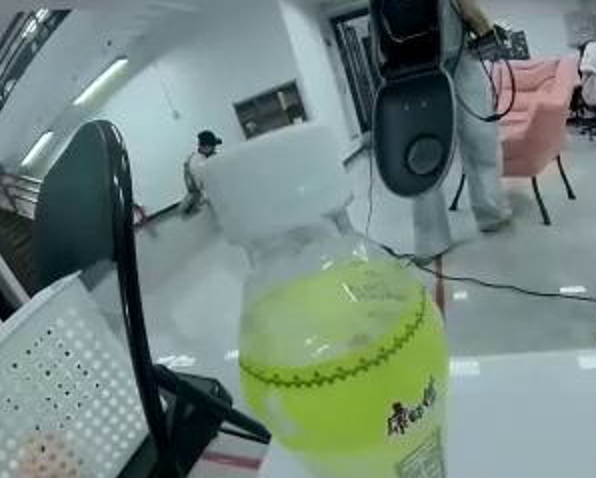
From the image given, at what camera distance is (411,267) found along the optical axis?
4.242 ft

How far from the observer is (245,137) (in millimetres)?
4217

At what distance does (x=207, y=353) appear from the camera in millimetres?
1321

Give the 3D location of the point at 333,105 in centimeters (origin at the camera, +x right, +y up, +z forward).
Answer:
(45.9, 202.7, 468.0)

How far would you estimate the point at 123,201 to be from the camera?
32.2 cm

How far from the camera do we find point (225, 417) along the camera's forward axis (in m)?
0.37

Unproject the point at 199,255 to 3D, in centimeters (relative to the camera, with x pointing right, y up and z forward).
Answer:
(-92.4, -12.2, 291.2)

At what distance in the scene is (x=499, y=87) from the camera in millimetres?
1671

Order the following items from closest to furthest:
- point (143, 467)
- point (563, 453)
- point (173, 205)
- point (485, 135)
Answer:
point (563, 453) → point (143, 467) → point (485, 135) → point (173, 205)

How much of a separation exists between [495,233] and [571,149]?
2.47m

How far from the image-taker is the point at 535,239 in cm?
116.1

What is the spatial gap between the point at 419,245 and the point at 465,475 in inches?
50.88

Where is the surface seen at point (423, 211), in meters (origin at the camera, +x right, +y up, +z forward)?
(0.546, 0.146, 1.317)

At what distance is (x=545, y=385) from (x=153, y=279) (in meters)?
2.99

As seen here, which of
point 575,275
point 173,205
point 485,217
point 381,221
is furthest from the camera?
point 173,205

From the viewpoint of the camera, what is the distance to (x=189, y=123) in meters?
4.45

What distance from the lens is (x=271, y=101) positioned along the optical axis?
3947 mm

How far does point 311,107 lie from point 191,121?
67.38 inches

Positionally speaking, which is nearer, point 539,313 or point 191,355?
point 539,313

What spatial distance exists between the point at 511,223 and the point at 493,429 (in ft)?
5.12

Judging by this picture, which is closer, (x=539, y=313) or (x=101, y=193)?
(x=101, y=193)

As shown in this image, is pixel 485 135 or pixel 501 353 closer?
pixel 501 353

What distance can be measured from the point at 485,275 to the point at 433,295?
240 mm
